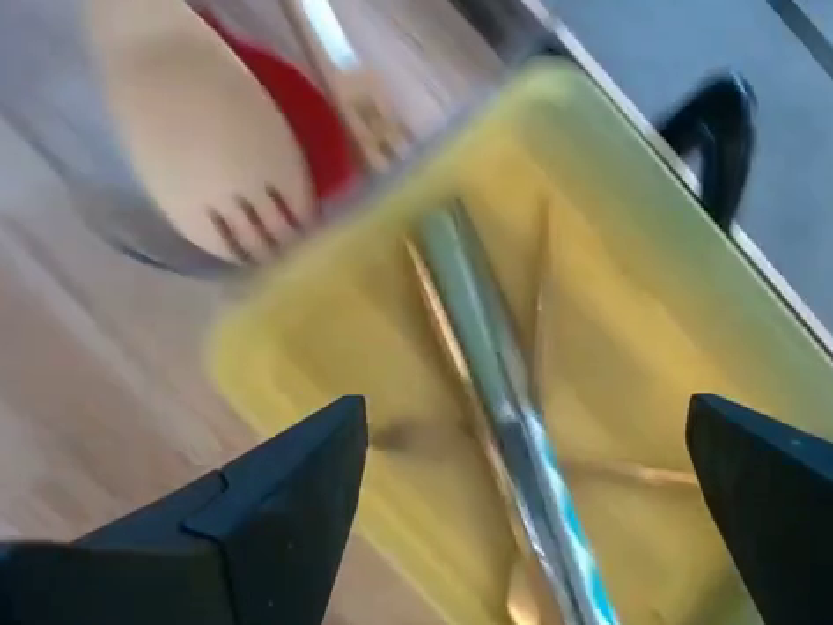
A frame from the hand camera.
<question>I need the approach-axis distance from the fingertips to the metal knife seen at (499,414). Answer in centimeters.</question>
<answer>About 14.1 cm along the axis.</answer>
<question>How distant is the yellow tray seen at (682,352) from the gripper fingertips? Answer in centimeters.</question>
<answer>The yellow tray seen at (682,352) is 21.1 cm away.</answer>
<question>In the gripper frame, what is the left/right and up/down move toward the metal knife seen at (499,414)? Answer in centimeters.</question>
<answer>Aligning the claw with the metal knife seen at (499,414) in the gripper's frame takes 0.2 cm left and 8.2 cm down.</answer>
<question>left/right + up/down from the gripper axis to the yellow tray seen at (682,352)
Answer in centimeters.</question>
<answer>The alignment correction needed for the yellow tray seen at (682,352) in the end effector's frame is 9.4 cm right and 6.6 cm down.</answer>
